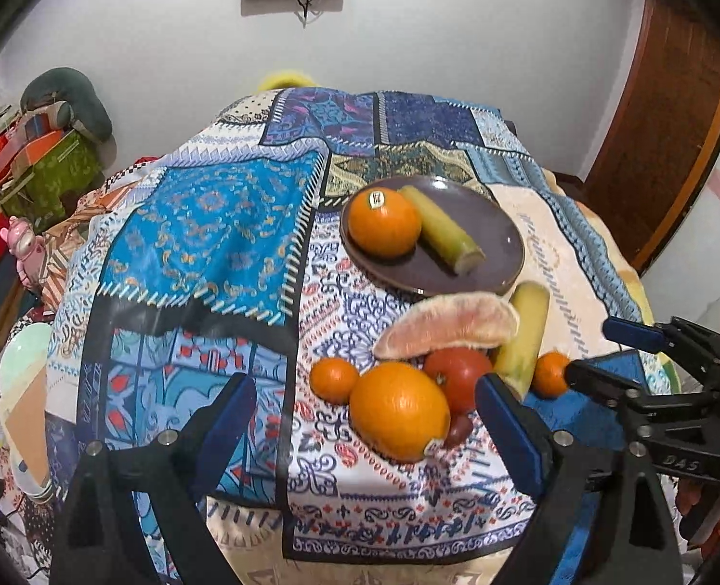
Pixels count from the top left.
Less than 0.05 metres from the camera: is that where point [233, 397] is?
No.

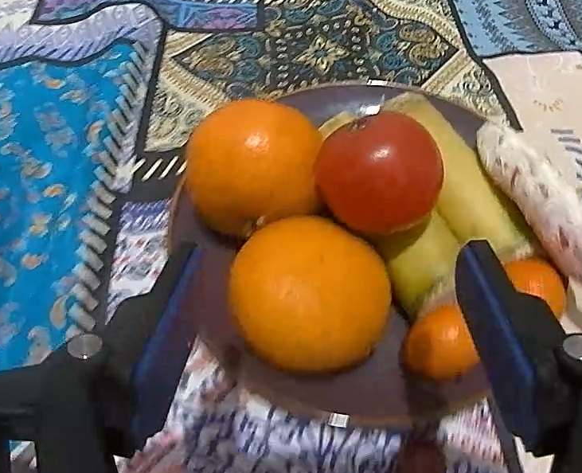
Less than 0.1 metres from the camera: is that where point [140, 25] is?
No.

